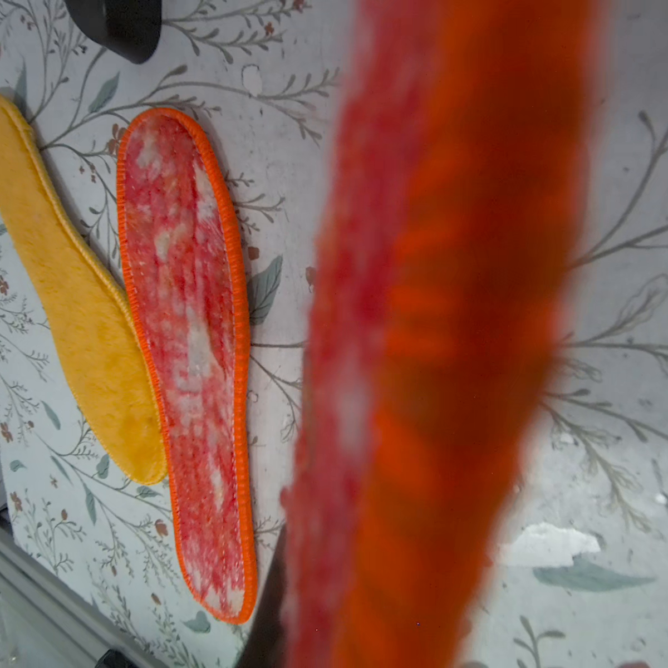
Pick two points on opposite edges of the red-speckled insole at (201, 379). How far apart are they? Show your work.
Physical span: about 23.1 cm
Edges: (152, 113), (245, 618)
Span in the image = sqrt((245 - 152)^2 + (618 - 113)^2) = 513 px
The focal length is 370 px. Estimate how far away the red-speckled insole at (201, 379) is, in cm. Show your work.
Depth = focal length * physical span / span in the image = 370 * 23.1 / 513 = 16.7 cm
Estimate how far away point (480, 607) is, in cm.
13.6
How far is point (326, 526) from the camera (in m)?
0.135
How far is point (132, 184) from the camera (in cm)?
17.3
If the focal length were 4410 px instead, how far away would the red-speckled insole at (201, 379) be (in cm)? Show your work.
Depth = focal length * physical span / span in the image = 4410 * 23.1 / 513 = 198.6 cm
